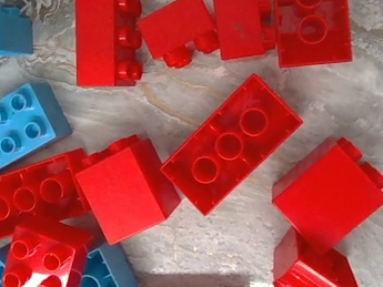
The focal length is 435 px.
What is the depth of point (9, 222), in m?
0.226
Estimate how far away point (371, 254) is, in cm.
21.3
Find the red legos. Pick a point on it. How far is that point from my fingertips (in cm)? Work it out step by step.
Where the fingertips would meet: at (203, 276), depth ≈ 9.3 cm
Red legos: at (230, 143), depth ≈ 20.4 cm
Ahead = object depth - fingertip depth = 20.4 - 9.3 = 11.1 cm
Right of the fingertips ≈ 1.4 cm
Down from the fingertips ≈ -2.1 cm
Distance = √(ahead² + right² + down²) = √(11.1² + 1.4² + (-2.1)²) = 11.4 cm
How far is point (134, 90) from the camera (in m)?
0.230
